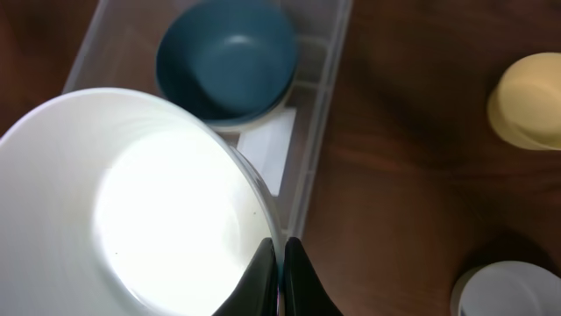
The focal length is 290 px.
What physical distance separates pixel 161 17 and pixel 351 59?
317 millimetres

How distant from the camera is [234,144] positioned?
15.82 inches

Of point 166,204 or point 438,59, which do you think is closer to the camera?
point 166,204

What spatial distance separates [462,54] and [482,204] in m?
0.206

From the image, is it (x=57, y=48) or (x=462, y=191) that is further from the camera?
(x=57, y=48)

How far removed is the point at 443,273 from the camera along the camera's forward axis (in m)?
0.339

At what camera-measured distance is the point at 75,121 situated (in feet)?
0.382

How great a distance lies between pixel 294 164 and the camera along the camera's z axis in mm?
387

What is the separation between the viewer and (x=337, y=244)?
0.360 meters

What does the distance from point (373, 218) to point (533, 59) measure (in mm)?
269

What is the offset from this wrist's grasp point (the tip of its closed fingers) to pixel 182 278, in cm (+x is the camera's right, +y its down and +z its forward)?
(-4.6, 2.5, 4.3)

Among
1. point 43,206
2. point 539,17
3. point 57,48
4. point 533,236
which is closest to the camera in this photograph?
point 43,206

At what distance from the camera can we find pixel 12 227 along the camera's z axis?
0.119m

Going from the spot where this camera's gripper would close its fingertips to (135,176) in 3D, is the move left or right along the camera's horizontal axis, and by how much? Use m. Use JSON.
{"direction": "left", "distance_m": 0.069}

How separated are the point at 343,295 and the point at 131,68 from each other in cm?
45.7

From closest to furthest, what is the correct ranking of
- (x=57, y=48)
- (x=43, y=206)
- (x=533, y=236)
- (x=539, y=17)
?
(x=43, y=206), (x=533, y=236), (x=539, y=17), (x=57, y=48)

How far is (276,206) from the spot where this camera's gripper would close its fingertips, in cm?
28.4

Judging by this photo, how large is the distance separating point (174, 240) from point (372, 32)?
0.406 metres

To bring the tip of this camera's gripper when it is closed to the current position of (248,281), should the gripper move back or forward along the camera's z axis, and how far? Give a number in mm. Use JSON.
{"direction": "back", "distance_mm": 27}

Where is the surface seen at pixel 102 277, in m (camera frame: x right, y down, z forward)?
(-0.086, 0.060, 0.139)

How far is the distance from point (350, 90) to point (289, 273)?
36.6 centimetres

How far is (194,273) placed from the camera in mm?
137

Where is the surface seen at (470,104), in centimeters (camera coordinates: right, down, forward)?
(25.9, -7.1, 37.9)

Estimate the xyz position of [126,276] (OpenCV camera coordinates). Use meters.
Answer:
(-0.076, 0.060, 0.142)

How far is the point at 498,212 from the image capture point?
1.135ft

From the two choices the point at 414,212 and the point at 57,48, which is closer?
the point at 414,212

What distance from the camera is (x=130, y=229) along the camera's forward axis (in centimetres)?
14.0
